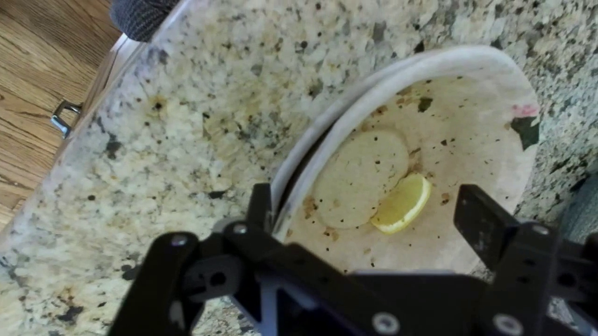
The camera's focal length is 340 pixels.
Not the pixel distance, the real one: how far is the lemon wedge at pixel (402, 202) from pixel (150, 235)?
around 18.7 cm
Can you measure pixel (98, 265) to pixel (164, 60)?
around 13.9 cm
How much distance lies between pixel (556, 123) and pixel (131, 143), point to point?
around 37.3 cm
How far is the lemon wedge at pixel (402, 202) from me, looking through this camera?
around 27.4 cm
